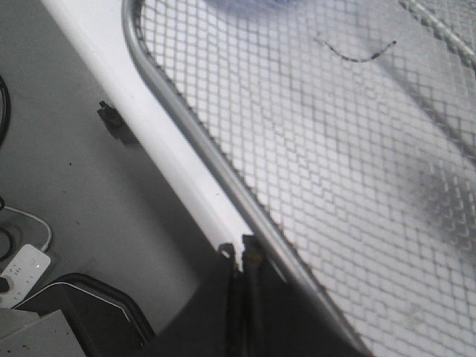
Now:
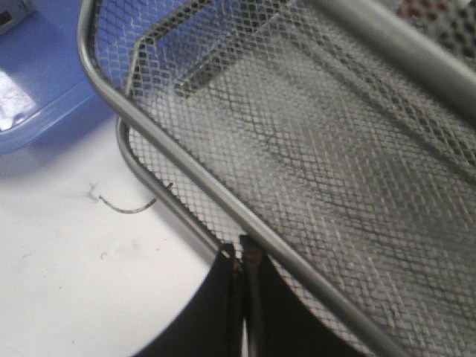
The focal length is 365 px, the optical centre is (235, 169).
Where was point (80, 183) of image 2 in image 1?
[307, 27]
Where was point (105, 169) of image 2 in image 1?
[330, 18]
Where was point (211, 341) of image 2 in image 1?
on the gripper
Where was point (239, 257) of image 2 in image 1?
on the gripper
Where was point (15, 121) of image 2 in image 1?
out of view
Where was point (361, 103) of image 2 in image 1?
out of view
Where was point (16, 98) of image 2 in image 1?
out of view
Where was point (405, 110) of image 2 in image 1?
out of view
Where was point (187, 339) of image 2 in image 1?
on the gripper
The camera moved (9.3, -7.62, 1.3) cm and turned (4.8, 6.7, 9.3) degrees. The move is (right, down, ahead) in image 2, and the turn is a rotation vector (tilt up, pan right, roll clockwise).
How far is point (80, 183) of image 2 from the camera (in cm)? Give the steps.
In image 1: (307, 27)
Lens distortion: small
With the camera's turn undone = (307, 27) rotated by (-4.8, -6.7, -9.3) degrees = (242, 57)
Shift in x = 242 - 80 = 162 px
Pixels from centre = 242 - 235 = 7 px
Depth = (focal length * move right - pixels from centre * move ahead) / shift = (365 * 9.3 - 7 * 1.3) / 162 = (3394.5 - 9.1) / 162 = 3385.4 / 162 = 20.9 cm
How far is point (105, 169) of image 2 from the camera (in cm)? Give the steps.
In image 1: (330, 18)
Lens distortion: small
With the camera's turn undone = (330, 18) rotated by (-4.8, -6.7, -9.3) degrees = (262, 46)
Shift in x = 262 - 105 = 157 px
Pixels from centre = 262 - 235 = 27 px
Depth = (focal length * move right - pixels from centre * move ahead) / shift = (365 * 9.3 - 27 * 1.3) / 157 = (3394.5 - 35.1) / 157 = 3359.4 / 157 = 21.4 cm
